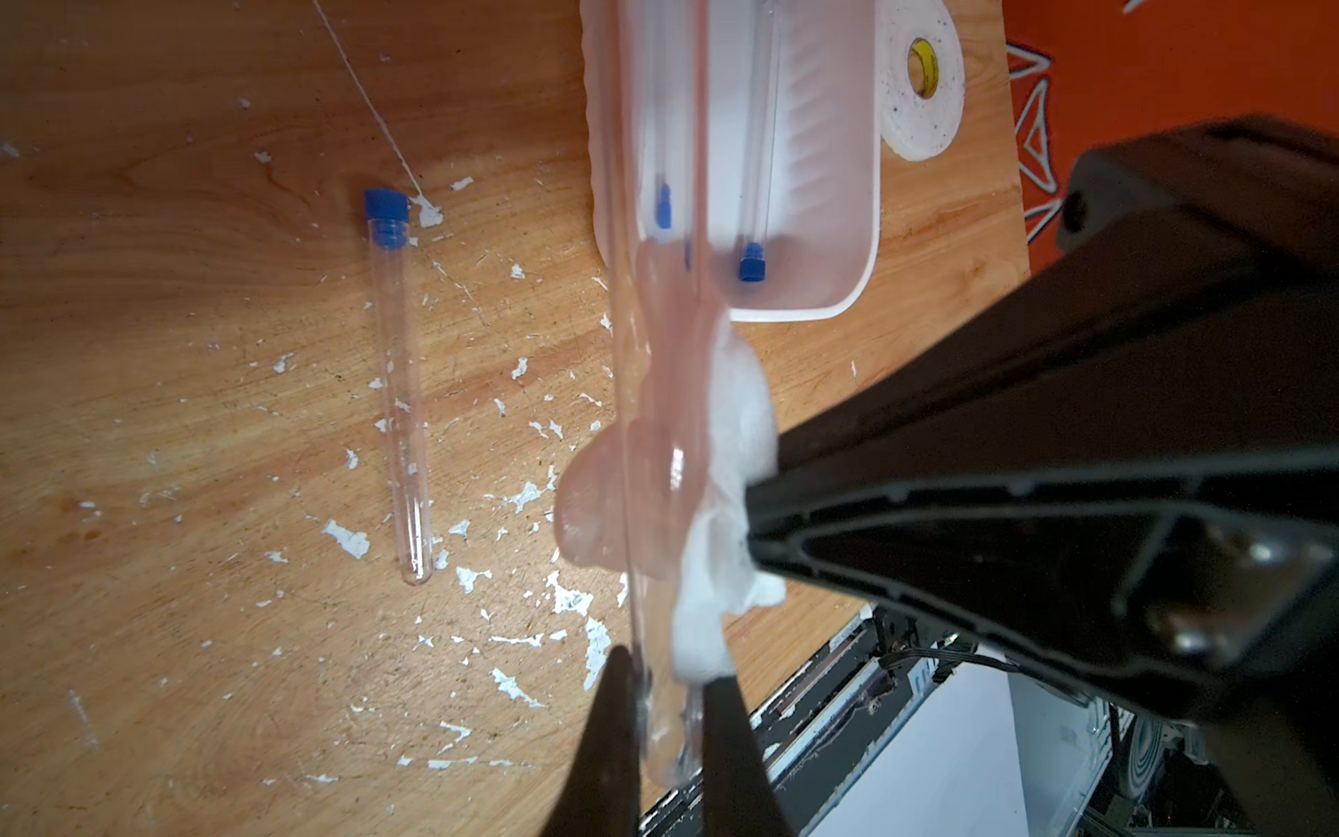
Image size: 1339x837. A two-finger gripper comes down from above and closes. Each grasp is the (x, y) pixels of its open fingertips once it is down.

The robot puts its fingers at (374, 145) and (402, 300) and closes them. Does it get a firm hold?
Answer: Yes

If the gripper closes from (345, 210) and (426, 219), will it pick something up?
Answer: Yes

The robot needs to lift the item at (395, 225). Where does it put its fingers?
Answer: [[336, 220], [434, 227]]

